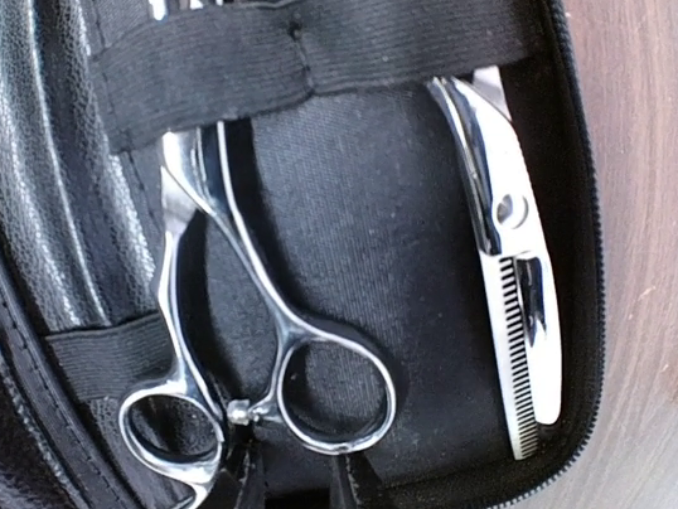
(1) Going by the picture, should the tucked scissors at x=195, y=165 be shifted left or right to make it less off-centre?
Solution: right
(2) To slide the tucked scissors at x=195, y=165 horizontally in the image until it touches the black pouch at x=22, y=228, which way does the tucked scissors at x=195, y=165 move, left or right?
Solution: left
